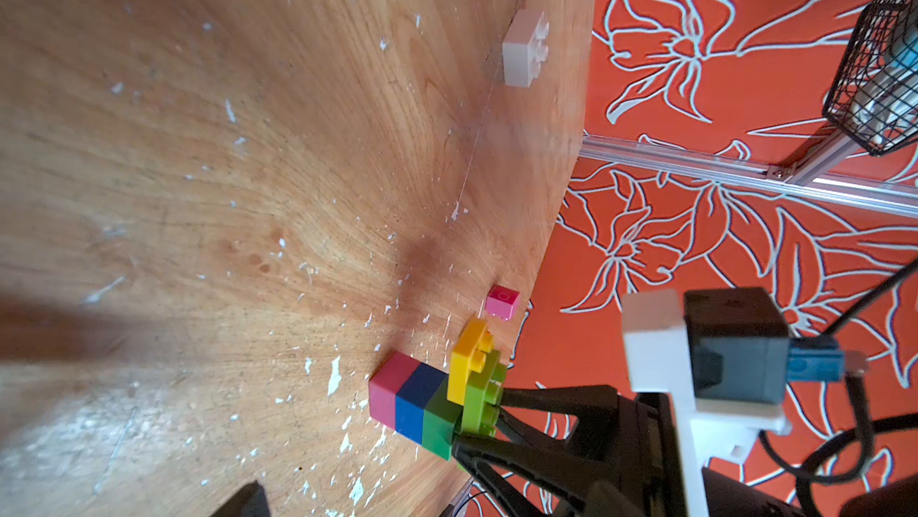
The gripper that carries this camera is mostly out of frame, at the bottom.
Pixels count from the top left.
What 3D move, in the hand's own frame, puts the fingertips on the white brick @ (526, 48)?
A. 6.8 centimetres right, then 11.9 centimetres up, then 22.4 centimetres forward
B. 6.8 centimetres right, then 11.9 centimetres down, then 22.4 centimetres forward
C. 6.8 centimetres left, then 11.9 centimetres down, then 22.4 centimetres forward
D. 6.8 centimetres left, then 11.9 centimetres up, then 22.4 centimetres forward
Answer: A
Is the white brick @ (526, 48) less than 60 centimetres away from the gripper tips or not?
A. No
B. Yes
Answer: B
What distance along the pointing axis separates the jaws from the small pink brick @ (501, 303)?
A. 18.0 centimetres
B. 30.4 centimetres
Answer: B
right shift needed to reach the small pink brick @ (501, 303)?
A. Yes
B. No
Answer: A
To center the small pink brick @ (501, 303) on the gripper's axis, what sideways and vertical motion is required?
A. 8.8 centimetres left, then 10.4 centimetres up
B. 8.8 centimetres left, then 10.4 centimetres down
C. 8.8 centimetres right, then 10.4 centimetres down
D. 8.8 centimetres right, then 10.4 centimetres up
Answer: C
